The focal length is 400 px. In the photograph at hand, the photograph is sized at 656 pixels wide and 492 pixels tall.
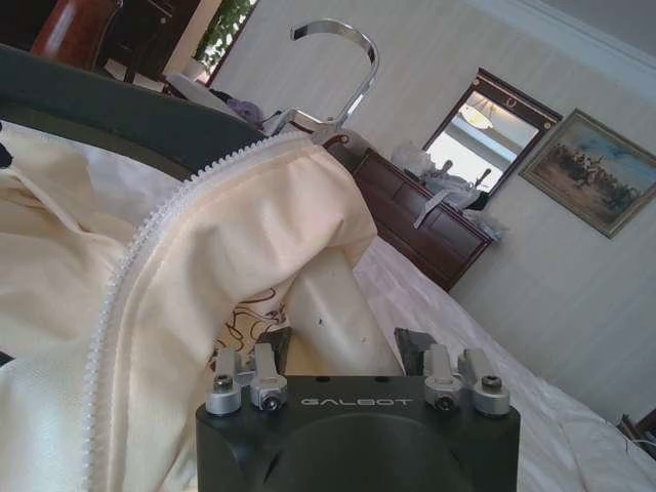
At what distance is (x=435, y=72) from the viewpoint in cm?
345.5

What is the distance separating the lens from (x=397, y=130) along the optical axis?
3.59 m

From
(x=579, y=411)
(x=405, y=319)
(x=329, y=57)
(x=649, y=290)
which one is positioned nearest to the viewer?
(x=405, y=319)

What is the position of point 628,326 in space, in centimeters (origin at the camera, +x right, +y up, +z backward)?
(224.1, -57.6, -291.0)

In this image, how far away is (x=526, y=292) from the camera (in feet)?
10.45

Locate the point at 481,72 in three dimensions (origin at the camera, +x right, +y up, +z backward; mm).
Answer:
(1287, 1429, -3241)

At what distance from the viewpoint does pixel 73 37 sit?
718 millimetres

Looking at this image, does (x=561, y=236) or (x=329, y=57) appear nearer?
(x=561, y=236)

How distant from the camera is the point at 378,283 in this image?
41.92 inches

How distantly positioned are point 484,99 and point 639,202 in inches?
53.61

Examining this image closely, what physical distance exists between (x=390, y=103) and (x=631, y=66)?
1790 millimetres

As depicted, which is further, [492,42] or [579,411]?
[492,42]

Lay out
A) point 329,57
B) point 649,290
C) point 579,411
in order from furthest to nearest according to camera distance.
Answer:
point 329,57 > point 649,290 > point 579,411

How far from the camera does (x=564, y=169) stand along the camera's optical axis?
10.023ft

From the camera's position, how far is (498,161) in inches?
126.71

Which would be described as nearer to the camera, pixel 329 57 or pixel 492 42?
pixel 492 42

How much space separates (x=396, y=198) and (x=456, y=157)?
715 mm

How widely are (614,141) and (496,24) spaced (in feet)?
4.32

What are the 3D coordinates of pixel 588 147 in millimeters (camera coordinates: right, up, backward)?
(1999, 759, -2990)

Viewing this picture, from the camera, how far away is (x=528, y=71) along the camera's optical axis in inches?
124.58

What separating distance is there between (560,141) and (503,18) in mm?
1116

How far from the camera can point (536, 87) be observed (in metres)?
3.14

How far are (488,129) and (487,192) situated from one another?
50.9 cm
